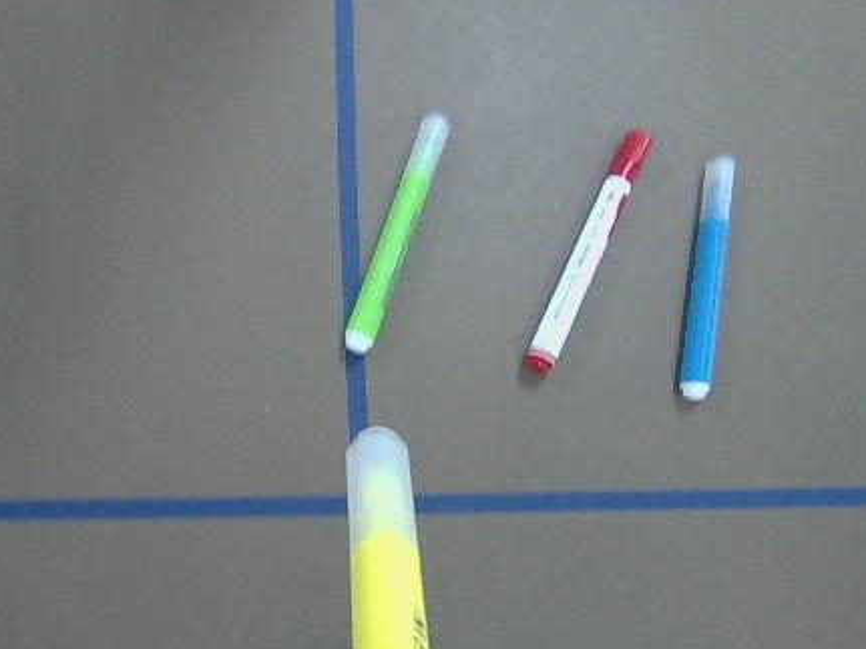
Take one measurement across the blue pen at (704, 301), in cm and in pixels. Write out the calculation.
Real size ≈ 13.9 cm
Opposite edges: (693, 401), (722, 157)
Size in the image = √((722 - 693)² + (401 - 157)²) = 246 px
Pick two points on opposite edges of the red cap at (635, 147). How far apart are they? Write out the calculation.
Real size ≈ 2.9 cm
Opposite edges: (621, 176), (644, 131)
Size in the image = √((644 - 621)² + (176 - 131)²) = 51 px
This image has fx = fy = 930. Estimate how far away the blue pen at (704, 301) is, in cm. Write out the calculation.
Depth = focal length × real size / size in the image = 930 × 13.9 / 246 = 52.5 cm
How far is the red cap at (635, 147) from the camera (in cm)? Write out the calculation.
Depth = focal length × real size / size in the image = 930 × 2.9 / 51 = 52.9 cm
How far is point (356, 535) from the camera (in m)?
0.222
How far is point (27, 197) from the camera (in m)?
0.486
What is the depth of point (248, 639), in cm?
46.0
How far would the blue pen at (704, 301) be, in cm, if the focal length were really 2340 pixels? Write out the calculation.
Depth = focal length × real size / size in the image = 2340 × 13.9 / 246 = 132.2 cm
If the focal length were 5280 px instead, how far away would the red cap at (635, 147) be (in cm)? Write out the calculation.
Depth = focal length × real size / size in the image = 5280 × 2.9 / 51 = 300.2 cm
